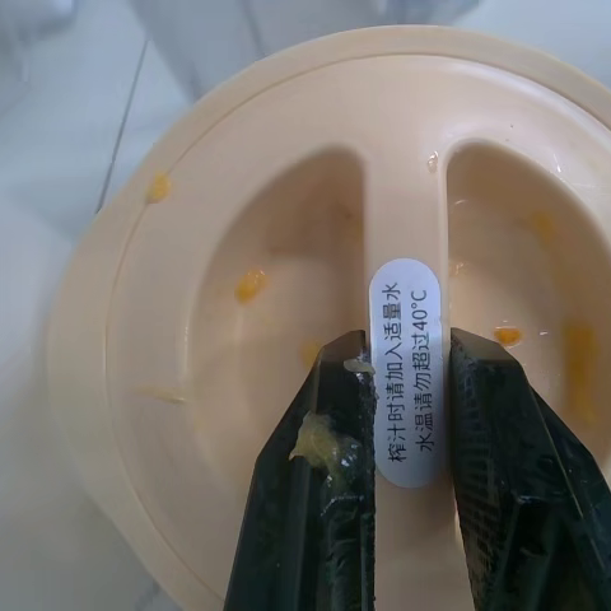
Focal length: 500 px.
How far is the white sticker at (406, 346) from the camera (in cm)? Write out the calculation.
Physical size ~ 4.1 cm
Edges: (402, 258), (413, 487)
Size in pixels = sqrt((413 - 402)**2 + (487 - 258)**2) = 229 px
Depth = focal length * physical size / size in pixels = 500 * 4.1 / 229 = 9.0 cm
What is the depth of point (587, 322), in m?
0.11
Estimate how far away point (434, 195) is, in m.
0.10
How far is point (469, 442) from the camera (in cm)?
7.6
